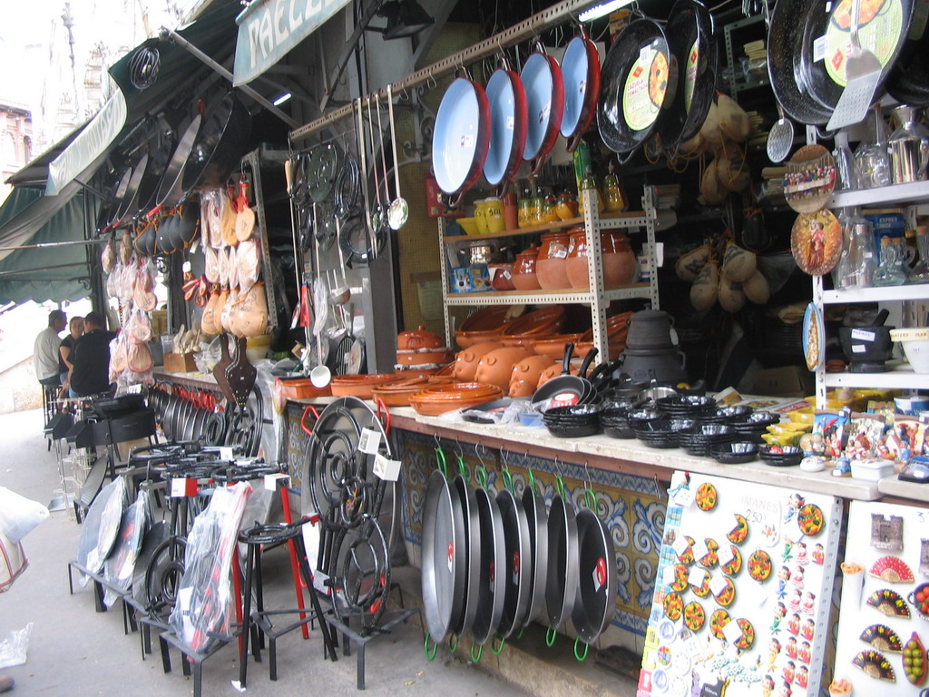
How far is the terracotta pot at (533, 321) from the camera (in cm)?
383.4
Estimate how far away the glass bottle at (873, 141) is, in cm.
200.6
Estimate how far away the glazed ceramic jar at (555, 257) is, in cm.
334.6
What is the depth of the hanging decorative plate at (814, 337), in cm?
217.8
